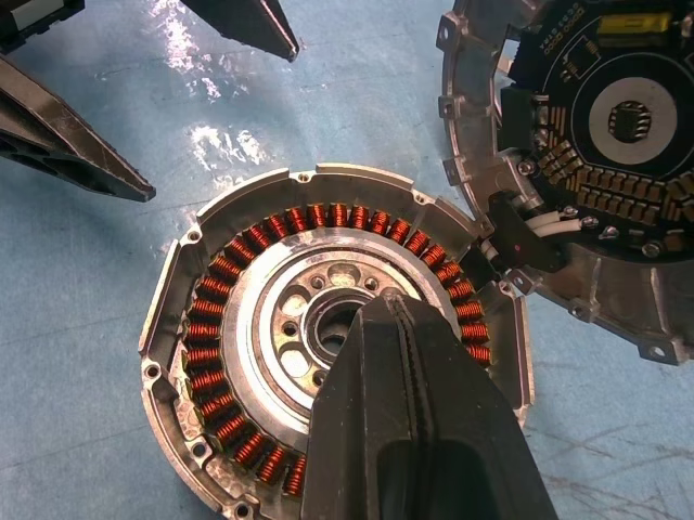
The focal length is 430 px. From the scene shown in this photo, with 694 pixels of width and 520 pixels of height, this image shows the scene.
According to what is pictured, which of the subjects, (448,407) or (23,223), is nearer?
(448,407)

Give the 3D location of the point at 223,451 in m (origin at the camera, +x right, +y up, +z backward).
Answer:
(-0.027, -0.043, -0.098)

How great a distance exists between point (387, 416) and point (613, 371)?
4.72 inches

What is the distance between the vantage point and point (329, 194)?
12.6 cm

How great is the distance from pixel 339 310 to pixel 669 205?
0.245 ft

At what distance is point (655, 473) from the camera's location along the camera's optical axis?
132 mm

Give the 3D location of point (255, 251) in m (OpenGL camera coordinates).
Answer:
(-0.024, 0.003, -0.116)

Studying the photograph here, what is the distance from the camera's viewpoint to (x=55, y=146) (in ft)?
0.364

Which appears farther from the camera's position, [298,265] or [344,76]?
[344,76]

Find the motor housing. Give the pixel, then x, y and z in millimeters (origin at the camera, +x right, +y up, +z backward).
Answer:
(293, 361), at (-12, -25, -107)

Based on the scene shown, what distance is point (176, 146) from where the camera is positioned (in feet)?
0.513

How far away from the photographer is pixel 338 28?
0.191 m

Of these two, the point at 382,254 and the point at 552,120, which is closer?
the point at 552,120

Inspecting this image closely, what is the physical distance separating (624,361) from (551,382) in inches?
1.16

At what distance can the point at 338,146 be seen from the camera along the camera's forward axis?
16.6 centimetres

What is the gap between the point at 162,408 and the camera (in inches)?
3.78

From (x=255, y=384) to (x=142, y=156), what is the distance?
9.9 cm

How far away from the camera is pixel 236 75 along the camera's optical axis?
17.4 cm

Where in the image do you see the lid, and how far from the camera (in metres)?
(591, 142), 0.086 metres
